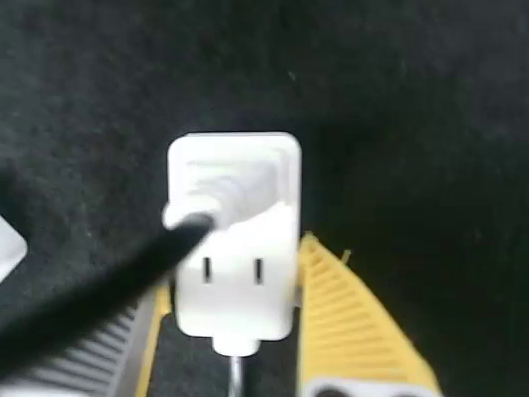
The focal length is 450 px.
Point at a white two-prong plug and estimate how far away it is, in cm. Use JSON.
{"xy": [236, 284], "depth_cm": 11.3}
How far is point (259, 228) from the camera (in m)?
0.110
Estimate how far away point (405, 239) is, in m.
0.122
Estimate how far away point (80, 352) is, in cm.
8.5
